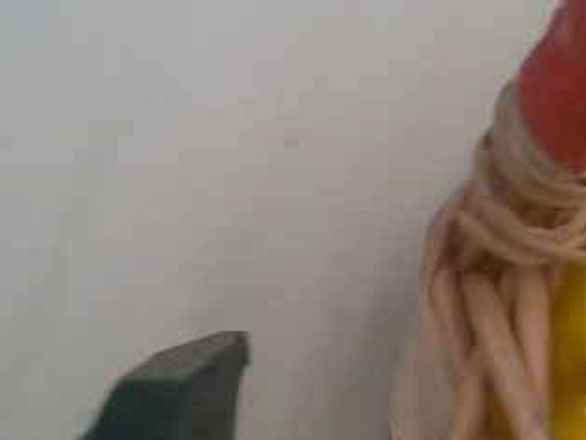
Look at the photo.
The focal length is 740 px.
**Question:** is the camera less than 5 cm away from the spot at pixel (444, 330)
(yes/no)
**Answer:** no

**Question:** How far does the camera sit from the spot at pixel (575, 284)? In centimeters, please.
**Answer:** 10.4

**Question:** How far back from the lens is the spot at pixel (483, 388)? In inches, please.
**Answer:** 3.8

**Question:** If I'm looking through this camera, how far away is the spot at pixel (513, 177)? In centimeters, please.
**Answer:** 9.4

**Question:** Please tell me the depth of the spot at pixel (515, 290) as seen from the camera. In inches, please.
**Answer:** 4.0

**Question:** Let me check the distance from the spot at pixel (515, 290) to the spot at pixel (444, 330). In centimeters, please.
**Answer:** 1.2

